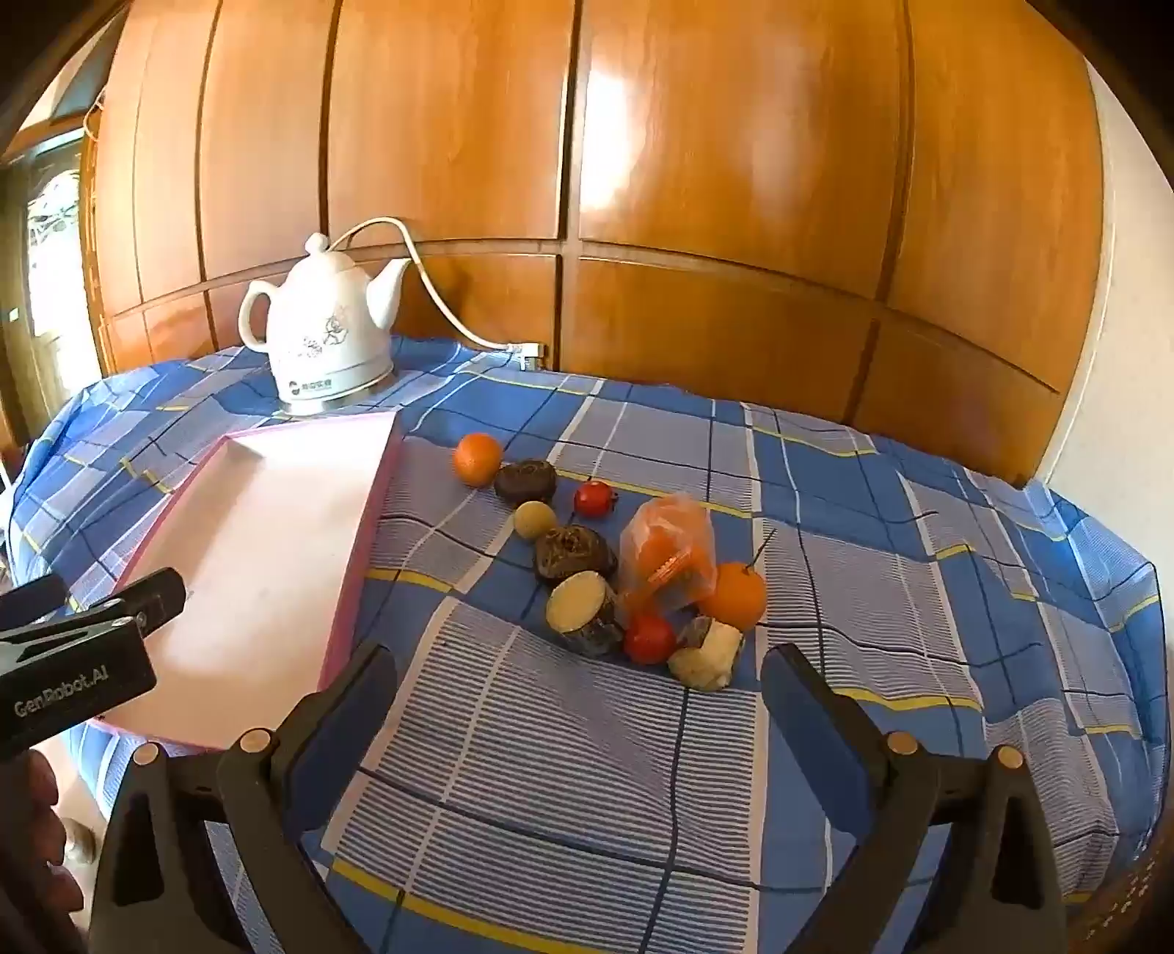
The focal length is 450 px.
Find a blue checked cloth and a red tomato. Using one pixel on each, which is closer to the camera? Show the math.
Blue checked cloth: pixel (536, 796), depth ≈ 15.6 cm
Red tomato: pixel (650, 641), depth ≈ 21.6 cm
Depths: 15.6 < 21.6
Answer: blue checked cloth
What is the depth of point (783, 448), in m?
0.425
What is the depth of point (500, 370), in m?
0.526
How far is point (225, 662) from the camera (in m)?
0.185
